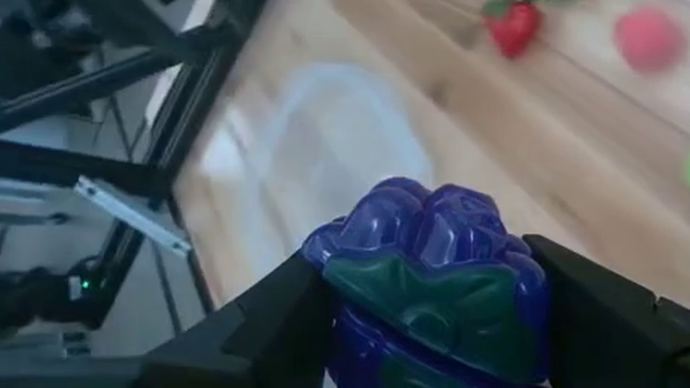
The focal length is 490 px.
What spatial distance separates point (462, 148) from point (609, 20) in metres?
0.116

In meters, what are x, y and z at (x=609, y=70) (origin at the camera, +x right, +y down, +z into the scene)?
(0.147, -0.069, 0.258)

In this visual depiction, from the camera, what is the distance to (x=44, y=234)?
3.743 meters

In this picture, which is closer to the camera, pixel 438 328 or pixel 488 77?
pixel 438 328

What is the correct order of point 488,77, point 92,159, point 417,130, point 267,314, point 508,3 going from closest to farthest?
point 267,314 → point 508,3 → point 488,77 → point 417,130 → point 92,159

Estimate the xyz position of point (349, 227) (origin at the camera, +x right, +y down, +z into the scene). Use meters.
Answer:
(0.001, 0.006, 0.092)

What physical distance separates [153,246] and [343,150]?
0.374 m

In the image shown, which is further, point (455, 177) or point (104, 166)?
point (104, 166)

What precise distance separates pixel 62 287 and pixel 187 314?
10.28 inches

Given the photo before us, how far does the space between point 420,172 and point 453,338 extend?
269 mm

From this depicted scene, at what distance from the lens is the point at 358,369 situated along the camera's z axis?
0.289 ft

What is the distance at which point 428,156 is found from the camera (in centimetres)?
34.6

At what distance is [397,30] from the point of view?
386 mm

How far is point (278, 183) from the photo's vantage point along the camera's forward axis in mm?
476

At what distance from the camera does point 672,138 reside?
23.1 cm

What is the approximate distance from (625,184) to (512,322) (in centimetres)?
20.5

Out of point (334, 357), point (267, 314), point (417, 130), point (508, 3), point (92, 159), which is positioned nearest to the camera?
point (267, 314)

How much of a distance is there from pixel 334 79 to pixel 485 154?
17.5 cm

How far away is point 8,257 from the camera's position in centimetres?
394.9

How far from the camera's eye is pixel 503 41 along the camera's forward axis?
0.293 m

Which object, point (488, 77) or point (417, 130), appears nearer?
point (488, 77)

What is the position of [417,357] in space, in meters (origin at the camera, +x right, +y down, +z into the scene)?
(0.012, 0.027, 0.083)

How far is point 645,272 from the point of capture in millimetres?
234
